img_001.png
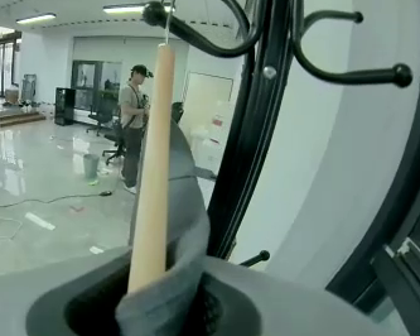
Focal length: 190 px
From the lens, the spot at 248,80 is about 20 centimeters away.
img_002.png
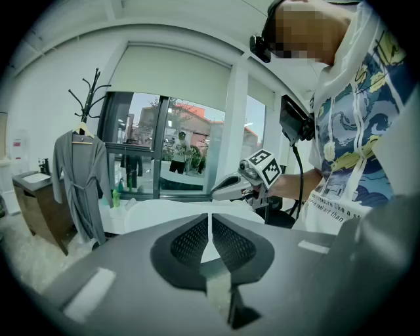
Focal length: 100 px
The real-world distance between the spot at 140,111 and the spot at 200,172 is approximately 107 centimeters.
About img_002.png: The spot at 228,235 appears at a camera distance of 8 centimeters.
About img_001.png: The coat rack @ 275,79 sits 19 centimeters from the camera.
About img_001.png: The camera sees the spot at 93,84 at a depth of 368 centimeters.
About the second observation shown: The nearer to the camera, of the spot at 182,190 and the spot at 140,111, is the spot at 140,111.
